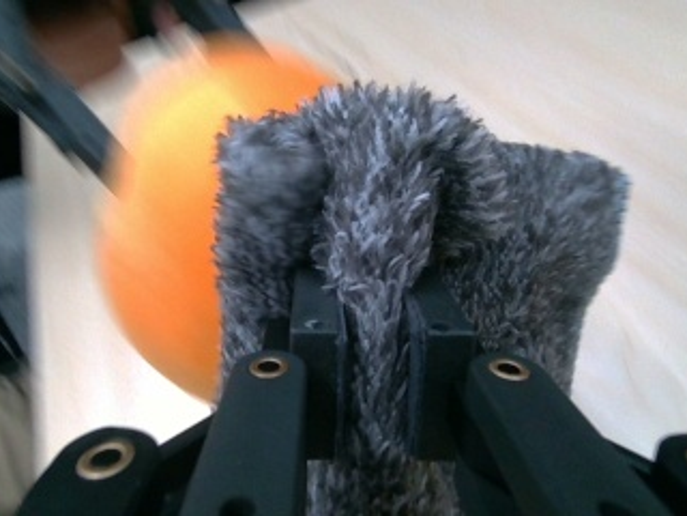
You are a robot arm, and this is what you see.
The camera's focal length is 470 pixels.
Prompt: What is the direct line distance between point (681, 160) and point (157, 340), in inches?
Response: About 11.5 inches.

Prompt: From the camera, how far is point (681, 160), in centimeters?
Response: Maybe 27.2 centimeters.

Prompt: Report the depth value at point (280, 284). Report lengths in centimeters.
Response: About 8.9 centimeters from the camera.

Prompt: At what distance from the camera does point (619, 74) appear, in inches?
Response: 13.1 inches, roughly.

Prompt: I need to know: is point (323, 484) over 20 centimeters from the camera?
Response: No

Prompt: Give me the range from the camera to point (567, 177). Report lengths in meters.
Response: Close to 0.100 meters.

